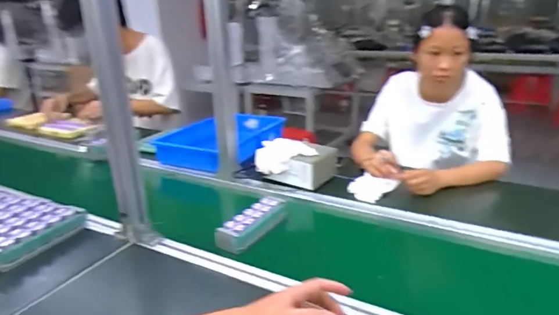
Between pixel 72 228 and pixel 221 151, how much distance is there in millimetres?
468

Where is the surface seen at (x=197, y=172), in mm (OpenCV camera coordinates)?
(-241, 44, 1169)

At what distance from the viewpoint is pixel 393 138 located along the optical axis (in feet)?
4.397

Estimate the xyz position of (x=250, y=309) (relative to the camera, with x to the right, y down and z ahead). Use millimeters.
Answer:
(-35, 187, 489)

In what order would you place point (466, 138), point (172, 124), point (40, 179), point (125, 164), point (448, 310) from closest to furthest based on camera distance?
point (125, 164) < point (448, 310) < point (466, 138) < point (40, 179) < point (172, 124)

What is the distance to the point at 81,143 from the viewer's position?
1405mm

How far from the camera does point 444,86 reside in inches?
47.67

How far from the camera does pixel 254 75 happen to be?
2.876 m

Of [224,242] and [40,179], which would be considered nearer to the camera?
[224,242]

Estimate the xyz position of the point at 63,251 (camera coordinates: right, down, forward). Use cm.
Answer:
(-42.9, 18.8, 79.2)

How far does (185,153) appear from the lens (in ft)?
3.867

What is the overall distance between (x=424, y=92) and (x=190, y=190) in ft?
2.571

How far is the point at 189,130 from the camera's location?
1.334m

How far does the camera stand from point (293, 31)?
2763 mm

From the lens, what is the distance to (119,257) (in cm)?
79.3

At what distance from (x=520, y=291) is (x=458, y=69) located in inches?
24.21

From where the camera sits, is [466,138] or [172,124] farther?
[172,124]

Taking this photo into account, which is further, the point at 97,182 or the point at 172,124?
the point at 172,124

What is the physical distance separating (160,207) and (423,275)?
0.790 meters

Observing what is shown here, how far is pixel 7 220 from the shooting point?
32.26 inches

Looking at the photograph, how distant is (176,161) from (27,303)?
0.604 metres

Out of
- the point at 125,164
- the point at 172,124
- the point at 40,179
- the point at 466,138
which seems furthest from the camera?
the point at 172,124

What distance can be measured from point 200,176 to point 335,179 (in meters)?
0.388
